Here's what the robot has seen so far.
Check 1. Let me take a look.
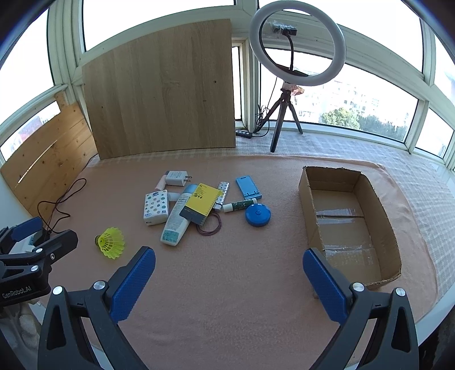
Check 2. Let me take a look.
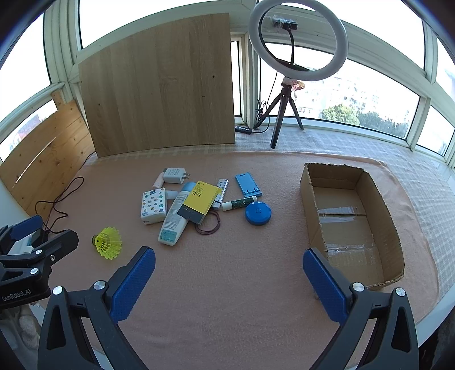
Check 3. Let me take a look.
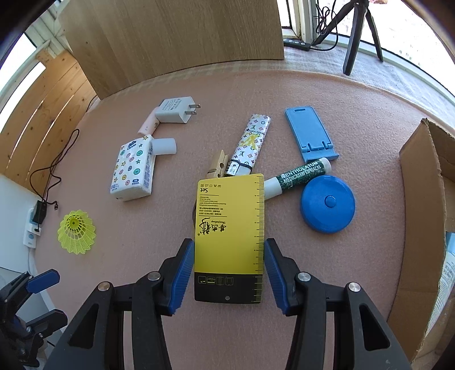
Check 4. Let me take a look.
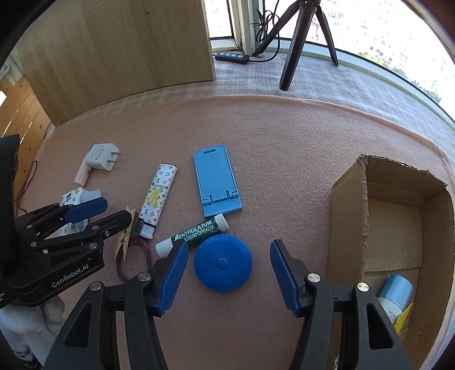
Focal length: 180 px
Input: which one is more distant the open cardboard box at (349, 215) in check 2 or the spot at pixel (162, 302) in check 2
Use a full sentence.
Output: In terms of distance to the camera, between the open cardboard box at (349, 215) in check 2 and the spot at pixel (162, 302) in check 2 the larger belongs to the open cardboard box at (349, 215) in check 2.
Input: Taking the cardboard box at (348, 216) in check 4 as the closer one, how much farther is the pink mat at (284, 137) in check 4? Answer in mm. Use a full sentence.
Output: With the cardboard box at (348, 216) in check 4 set to zero depth, the pink mat at (284, 137) in check 4 sits at 76 millimeters.
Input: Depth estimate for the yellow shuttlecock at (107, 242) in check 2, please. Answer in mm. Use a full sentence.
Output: Relative to the camera, the yellow shuttlecock at (107, 242) in check 2 sits at a depth of 301 millimeters.
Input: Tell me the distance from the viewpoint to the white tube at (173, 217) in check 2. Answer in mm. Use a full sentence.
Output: The white tube at (173, 217) in check 2 is at a depth of 313 millimeters.
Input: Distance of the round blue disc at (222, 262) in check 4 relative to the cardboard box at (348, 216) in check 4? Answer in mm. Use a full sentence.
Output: Measured point to point, the cardboard box at (348, 216) in check 4 and the round blue disc at (222, 262) in check 4 are 106 millimeters apart.
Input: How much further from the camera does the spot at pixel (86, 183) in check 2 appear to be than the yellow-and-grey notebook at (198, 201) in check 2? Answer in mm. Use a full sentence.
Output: Seen from the camera, the spot at pixel (86, 183) in check 2 lies further off than the yellow-and-grey notebook at (198, 201) in check 2 by about 112 millimeters.
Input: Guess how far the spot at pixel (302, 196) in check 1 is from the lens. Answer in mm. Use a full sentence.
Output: The image puts the spot at pixel (302, 196) in check 1 at a depth of 342 millimeters.
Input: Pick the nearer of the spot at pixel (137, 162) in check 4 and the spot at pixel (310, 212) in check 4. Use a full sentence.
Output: For the spot at pixel (137, 162) in check 4 versus the spot at pixel (310, 212) in check 4, closer to the camera is the spot at pixel (310, 212) in check 4.
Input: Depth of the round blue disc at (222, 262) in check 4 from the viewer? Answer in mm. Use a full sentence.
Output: The round blue disc at (222, 262) in check 4 sits 137 millimeters from the camera.
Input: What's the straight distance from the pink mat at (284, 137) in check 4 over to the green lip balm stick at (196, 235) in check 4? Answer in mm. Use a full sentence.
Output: The pink mat at (284, 137) in check 4 and the green lip balm stick at (196, 235) in check 4 sit about 142 millimeters from each other.
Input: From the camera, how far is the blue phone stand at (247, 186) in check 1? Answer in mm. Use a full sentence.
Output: The camera sees the blue phone stand at (247, 186) in check 1 at a depth of 397 millimeters.
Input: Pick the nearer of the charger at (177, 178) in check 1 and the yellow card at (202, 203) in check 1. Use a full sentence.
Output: Between the charger at (177, 178) in check 1 and the yellow card at (202, 203) in check 1, the one that comes first in depth is the yellow card.
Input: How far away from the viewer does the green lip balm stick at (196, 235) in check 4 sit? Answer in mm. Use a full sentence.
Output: The depth of the green lip balm stick at (196, 235) in check 4 is 147 millimeters.
